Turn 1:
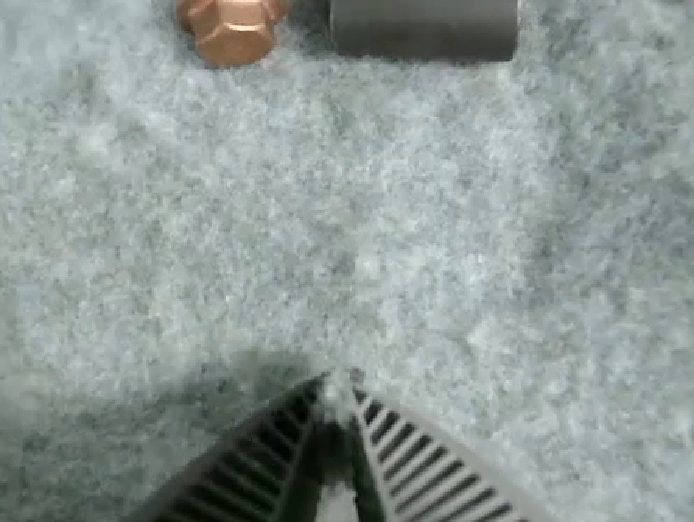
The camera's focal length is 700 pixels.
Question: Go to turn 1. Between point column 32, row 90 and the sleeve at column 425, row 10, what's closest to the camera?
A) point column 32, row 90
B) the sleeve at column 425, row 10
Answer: B) the sleeve at column 425, row 10

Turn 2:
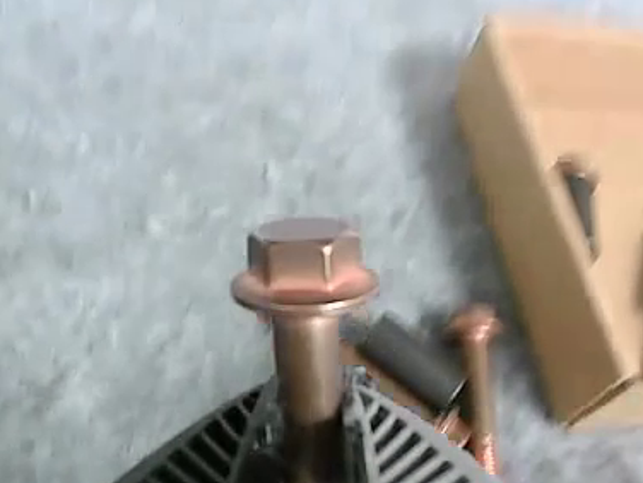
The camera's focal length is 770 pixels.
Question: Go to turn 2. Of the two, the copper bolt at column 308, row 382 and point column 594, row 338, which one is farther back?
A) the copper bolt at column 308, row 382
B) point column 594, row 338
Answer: B) point column 594, row 338

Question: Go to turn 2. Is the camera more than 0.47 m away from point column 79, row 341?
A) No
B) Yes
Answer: A) No

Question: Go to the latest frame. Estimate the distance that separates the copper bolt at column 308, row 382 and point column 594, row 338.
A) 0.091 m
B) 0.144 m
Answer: B) 0.144 m

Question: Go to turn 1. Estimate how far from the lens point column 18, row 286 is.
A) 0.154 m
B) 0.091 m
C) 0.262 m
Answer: A) 0.154 m

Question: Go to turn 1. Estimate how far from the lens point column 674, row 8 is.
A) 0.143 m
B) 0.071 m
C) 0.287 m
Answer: A) 0.143 m

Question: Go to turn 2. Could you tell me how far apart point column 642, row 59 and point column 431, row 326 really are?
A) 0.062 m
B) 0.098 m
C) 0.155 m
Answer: C) 0.155 m

